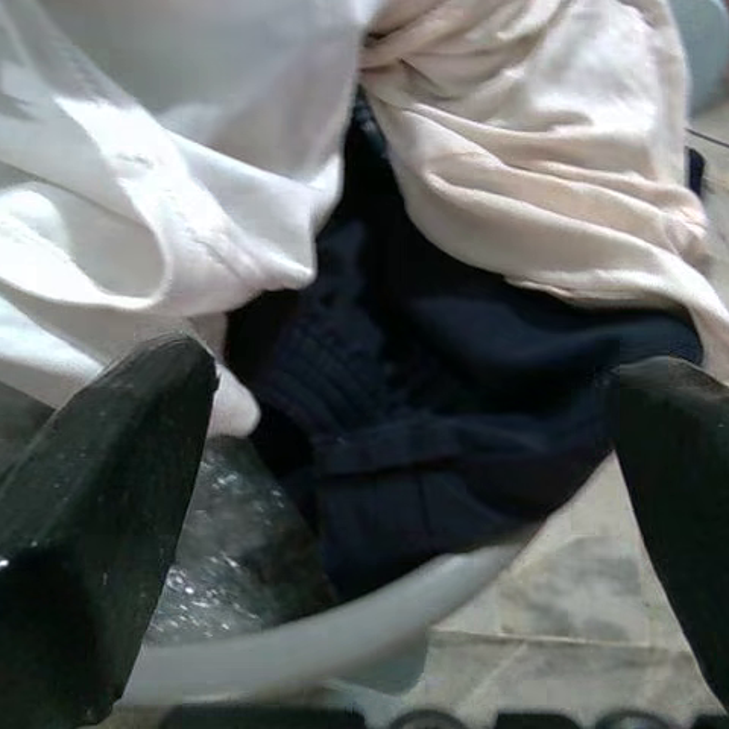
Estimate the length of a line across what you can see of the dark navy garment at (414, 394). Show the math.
Actual size ~ 12.6 cm
Endpoints: (263, 299), (573, 494)
Size in the image = sqrt((573 - 263)**2 + (494 - 299)**2) = 366 px
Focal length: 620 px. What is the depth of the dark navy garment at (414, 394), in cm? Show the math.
Depth = focal length * actual size / size in the image = 620 * 12.6 / 366 = 21.3 cm
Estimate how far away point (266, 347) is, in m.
0.225
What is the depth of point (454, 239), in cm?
21.7
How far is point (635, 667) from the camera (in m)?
0.767
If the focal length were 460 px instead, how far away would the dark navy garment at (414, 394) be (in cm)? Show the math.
Depth = focal length * actual size / size in the image = 460 * 12.6 / 366 = 15.8 cm
